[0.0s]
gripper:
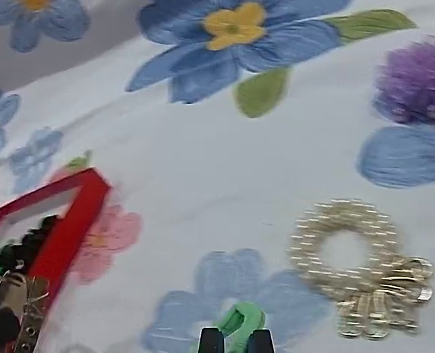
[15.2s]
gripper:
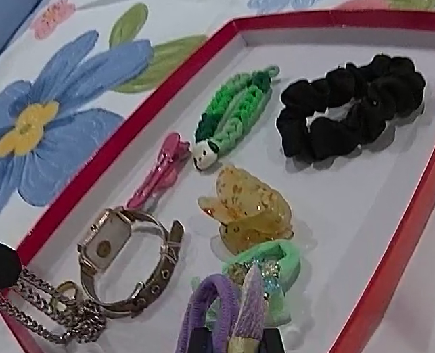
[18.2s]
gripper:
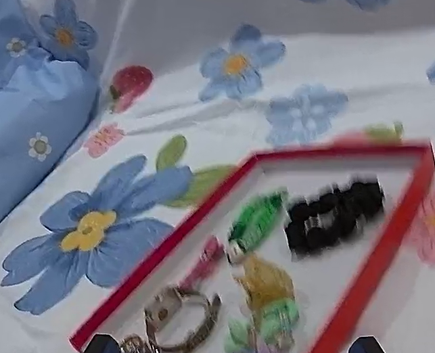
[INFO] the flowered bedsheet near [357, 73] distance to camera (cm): 49.7
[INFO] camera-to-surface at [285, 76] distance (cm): 55.9
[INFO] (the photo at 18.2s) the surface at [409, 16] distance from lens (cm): 48.0
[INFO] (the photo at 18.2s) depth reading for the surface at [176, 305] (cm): 33.3
